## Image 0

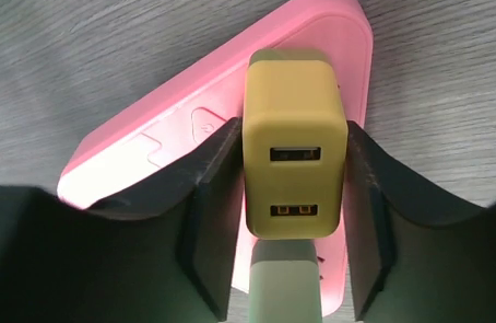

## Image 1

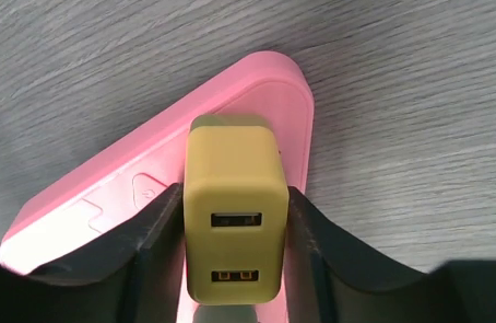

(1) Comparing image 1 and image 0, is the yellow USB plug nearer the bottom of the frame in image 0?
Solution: no
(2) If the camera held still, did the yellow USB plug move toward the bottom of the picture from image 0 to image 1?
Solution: yes
